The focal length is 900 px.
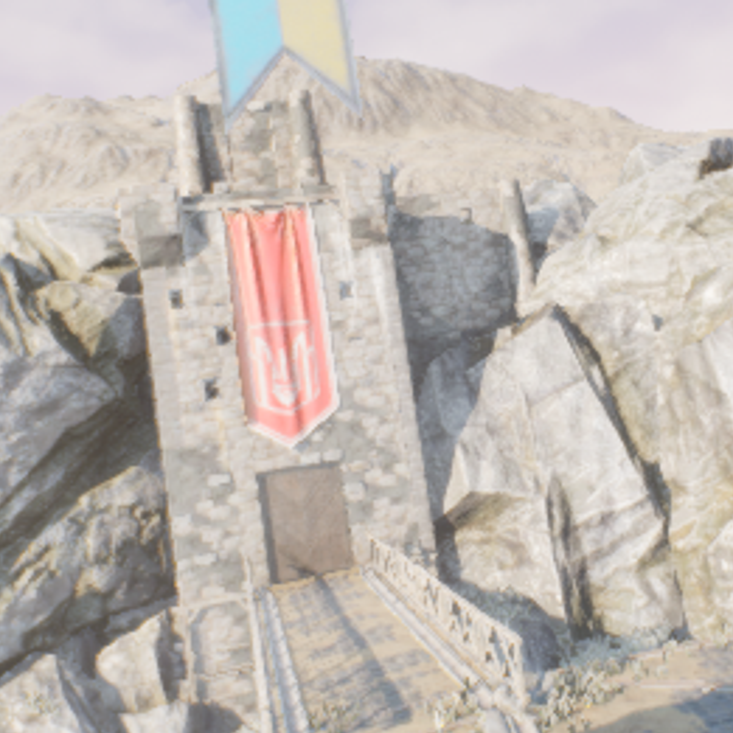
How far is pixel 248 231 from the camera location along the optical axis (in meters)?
33.9

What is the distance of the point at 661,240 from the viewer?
115 feet

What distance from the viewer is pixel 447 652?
20228 mm

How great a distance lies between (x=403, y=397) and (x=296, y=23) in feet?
108

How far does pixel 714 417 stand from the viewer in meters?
30.7

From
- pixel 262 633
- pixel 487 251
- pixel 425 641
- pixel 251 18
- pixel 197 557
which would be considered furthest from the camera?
pixel 487 251

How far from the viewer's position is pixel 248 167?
1565 inches

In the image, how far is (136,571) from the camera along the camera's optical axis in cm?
3439

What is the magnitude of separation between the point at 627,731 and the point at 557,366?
22.2 m

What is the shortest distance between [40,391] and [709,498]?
927 inches

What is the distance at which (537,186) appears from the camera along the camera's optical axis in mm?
42087

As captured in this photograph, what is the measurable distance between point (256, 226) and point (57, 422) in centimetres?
964

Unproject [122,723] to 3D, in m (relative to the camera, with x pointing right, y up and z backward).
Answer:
(-7.56, -11.43, -32.13)

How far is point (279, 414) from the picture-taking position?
111 ft

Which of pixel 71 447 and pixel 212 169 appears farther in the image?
pixel 212 169

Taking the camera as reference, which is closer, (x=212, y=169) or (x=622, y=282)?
(x=622, y=282)

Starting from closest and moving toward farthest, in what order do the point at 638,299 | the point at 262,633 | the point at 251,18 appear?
the point at 251,18, the point at 262,633, the point at 638,299

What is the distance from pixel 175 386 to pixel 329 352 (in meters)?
5.49

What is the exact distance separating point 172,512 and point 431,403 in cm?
1057

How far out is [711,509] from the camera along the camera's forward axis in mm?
30269

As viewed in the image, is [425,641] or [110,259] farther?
[110,259]

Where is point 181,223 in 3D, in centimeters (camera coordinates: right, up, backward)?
(-641, 534, -3385)

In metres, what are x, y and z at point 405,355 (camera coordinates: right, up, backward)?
(1.73, 0.55, -34.73)
